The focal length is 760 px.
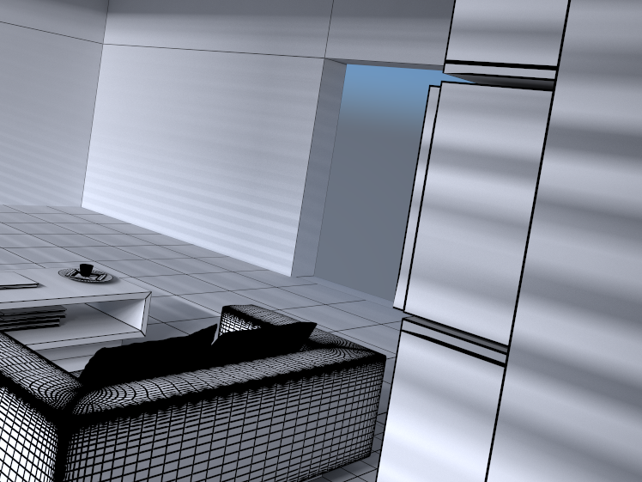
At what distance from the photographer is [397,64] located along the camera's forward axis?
7.03 m

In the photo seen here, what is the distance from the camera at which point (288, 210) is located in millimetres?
7717

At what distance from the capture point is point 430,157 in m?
1.31

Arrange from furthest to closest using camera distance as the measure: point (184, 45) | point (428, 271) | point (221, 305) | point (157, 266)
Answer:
point (184, 45) → point (157, 266) → point (221, 305) → point (428, 271)

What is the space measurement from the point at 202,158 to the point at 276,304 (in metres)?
2.76

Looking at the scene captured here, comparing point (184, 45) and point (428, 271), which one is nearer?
point (428, 271)

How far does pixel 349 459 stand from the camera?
3.41 meters

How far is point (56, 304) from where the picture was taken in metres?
4.07

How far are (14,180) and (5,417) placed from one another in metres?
7.55

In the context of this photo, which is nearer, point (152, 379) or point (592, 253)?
point (592, 253)

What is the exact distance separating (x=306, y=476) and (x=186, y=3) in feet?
22.5

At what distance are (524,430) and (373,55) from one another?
6325mm

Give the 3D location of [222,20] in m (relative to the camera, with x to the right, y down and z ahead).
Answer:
(-1.11, -2.49, 8.32)

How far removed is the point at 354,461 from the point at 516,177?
97.6 inches

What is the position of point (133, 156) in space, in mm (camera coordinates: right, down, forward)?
(-2367, -1058, 9382)

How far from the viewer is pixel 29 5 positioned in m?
8.92

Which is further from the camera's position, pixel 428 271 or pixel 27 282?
pixel 27 282

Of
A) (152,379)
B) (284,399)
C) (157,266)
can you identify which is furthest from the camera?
(157,266)

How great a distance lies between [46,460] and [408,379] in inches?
55.1

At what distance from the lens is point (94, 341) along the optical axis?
14.2ft

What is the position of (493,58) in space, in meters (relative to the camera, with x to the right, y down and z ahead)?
(0.28, -0.30, 1.23)

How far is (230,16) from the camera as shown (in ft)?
27.1

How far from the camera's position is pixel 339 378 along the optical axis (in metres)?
3.22
